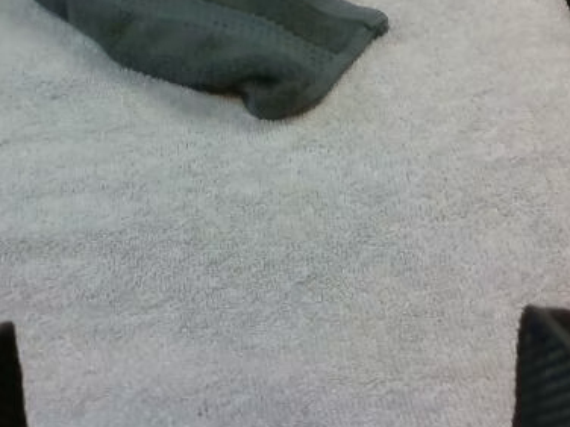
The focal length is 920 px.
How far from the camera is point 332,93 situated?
1.673 feet

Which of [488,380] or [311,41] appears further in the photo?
[311,41]

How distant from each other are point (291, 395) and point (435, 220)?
11.5cm

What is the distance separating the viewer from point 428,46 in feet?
1.731

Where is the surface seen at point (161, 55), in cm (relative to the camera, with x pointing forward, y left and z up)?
(52.6, 7.1, 9.1)

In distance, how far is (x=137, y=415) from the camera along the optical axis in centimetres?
37.6

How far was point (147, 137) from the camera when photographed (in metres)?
0.499

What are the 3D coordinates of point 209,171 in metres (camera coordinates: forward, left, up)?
(0.476, 0.039, 0.022)

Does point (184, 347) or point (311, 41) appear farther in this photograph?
point (311, 41)

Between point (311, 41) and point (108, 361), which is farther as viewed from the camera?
point (311, 41)

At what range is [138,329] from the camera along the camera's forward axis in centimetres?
40.8

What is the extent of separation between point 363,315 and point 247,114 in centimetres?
15.1

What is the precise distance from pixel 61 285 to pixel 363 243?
5.63 inches

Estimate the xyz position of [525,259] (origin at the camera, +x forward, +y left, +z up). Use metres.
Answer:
(0.417, -0.105, -0.020)

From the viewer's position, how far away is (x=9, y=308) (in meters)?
0.424

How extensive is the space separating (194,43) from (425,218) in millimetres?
173

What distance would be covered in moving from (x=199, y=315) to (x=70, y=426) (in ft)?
0.240

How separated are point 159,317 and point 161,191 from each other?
82mm

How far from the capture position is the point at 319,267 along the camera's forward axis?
42.4 cm

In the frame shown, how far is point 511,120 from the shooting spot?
47.9 centimetres

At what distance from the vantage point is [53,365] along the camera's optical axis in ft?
1.306
